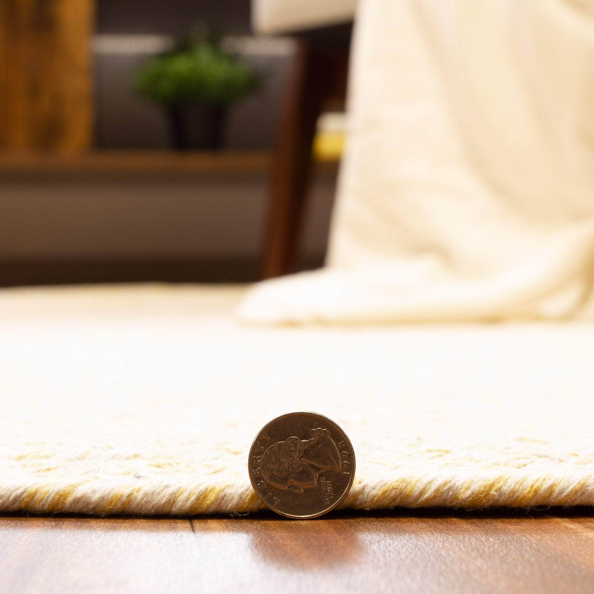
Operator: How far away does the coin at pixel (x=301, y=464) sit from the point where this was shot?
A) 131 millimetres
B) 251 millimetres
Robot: B)
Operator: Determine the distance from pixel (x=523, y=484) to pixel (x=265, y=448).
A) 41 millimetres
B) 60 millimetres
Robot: B)
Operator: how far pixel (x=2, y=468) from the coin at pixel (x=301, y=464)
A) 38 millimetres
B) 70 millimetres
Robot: B)
